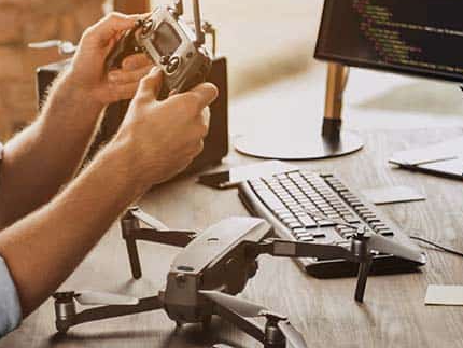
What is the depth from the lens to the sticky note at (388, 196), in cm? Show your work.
Opposite edges: (365, 199), (424, 193)
True size parallel to the image plane ≈ 9.1 cm
Size in pixels = √((424 − 365)² + (199 − 193)²) = 59 px
Focal length ≈ 1150 px
Distance = focal length × true size ÷ size in pixels = 1150 × 9.1 ÷ 59 = 177.4 cm
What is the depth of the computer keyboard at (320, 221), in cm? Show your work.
Opposite edges: (238, 185), (424, 264)
True size parallel to the image plane ≈ 29.0 cm
Size in pixels = √((424 − 238)² + (264 − 185)²) = 202 px
Distance = focal length × true size ÷ size in pixels = 1150 × 29.0 ÷ 202 = 165.1 cm
